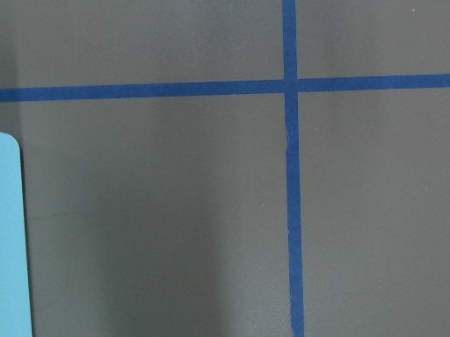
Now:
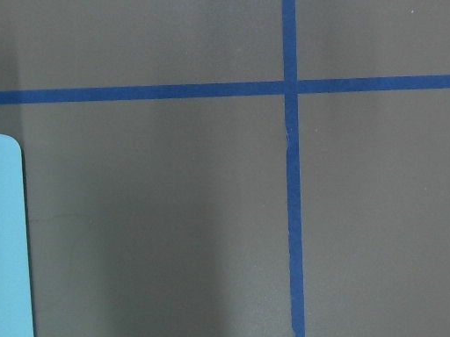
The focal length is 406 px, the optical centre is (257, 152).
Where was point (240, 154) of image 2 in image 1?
[240, 153]
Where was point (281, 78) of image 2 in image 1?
[281, 77]
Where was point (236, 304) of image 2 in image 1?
[236, 303]
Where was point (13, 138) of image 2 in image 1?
[12, 136]
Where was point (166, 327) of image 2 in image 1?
[165, 326]
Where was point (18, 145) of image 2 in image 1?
[17, 143]
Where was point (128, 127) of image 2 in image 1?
[127, 125]
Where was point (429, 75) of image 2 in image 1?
[430, 73]
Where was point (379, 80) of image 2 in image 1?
[379, 79]
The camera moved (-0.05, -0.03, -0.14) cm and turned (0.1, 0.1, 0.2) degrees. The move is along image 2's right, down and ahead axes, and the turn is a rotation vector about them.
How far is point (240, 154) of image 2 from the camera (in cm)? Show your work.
Match in image 1: (240, 153)
Lens distortion: small
Corrected for the turn = (240, 153) rotated by (-0.1, -0.1, -0.2) degrees = (239, 154)
Parallax in x = 239 - 240 = -1 px, too small to triangulate
Depth by eye ≈ 30.6 cm
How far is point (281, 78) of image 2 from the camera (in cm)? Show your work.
Match in image 1: (281, 77)
Lens distortion: small
Corrected for the turn = (281, 77) rotated by (-0.1, -0.1, -0.2) degrees = (280, 78)
Parallax in x = 280 - 281 = -1 px, too small to triangulate
Depth by eye ≈ 30.4 cm
